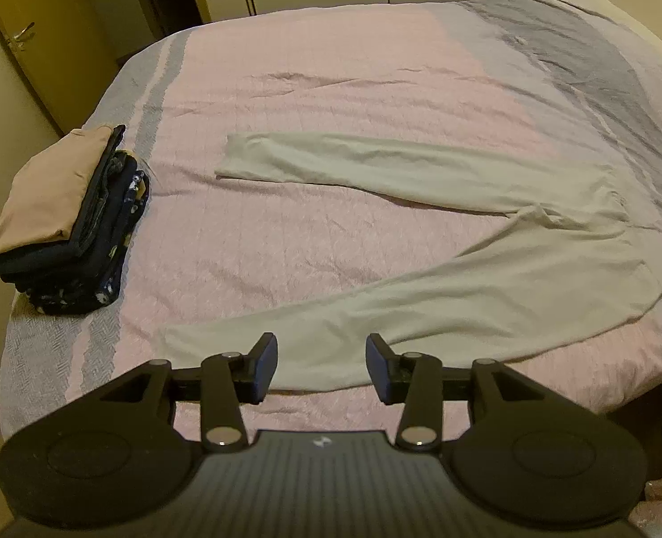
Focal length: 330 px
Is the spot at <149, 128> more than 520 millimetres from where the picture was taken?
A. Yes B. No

A.

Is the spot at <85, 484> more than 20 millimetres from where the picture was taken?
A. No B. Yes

B.

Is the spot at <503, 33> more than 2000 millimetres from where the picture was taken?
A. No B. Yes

A.

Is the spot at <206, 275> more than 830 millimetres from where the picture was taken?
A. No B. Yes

A.

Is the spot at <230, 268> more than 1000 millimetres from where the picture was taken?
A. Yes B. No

B.

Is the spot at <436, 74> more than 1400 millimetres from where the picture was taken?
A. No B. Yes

A.

